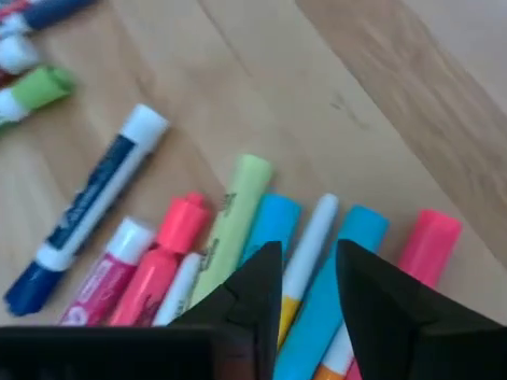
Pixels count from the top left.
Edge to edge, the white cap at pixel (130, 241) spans 1.7 centimeters.
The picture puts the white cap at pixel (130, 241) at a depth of 16.3 centimeters.
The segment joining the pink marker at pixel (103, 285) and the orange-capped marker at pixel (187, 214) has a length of 5.1 centimeters.
